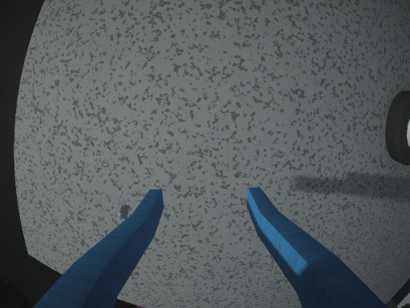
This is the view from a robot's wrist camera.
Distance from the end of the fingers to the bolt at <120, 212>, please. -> That's about 10.8 cm.
